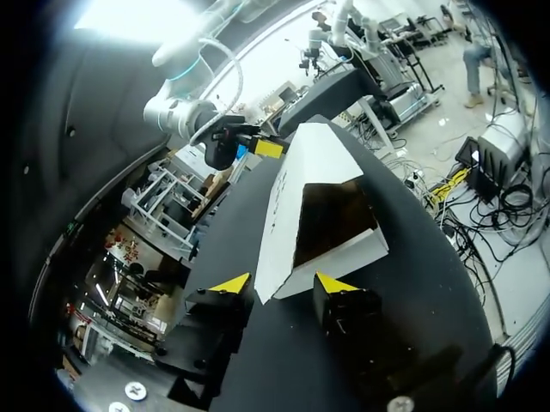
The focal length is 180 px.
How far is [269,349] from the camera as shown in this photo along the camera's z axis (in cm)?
17.2

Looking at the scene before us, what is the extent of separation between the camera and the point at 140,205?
239.3 cm

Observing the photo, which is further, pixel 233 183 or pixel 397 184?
pixel 233 183

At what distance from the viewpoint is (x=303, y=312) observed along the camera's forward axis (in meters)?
0.180

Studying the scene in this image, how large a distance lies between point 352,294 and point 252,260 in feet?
0.903

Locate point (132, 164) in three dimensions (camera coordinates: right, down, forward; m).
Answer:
(-3.285, -1.048, 2.854)

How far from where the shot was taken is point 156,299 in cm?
378.3

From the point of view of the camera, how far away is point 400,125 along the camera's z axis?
4.125ft

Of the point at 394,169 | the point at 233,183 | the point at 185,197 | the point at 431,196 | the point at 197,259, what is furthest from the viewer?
the point at 185,197

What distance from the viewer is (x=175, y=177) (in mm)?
3202

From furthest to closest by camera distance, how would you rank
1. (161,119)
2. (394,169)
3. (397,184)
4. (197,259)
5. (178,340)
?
1. (394,169)
2. (197,259)
3. (161,119)
4. (397,184)
5. (178,340)

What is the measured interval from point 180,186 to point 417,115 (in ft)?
13.385

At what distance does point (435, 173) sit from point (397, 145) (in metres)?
0.545

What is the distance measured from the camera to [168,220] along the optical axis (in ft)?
8.584

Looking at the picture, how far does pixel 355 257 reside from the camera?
0.476 ft

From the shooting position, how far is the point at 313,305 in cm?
17.7

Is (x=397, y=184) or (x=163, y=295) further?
(x=163, y=295)

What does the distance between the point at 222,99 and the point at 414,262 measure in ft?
16.808

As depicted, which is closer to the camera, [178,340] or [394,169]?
[178,340]

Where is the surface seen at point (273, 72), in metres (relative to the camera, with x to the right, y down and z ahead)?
(-0.221, -3.395, 3.439)

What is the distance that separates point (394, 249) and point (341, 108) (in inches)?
45.51

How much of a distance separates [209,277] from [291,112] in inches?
49.91

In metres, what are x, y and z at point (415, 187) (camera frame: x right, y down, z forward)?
(0.827, -0.153, 0.903)
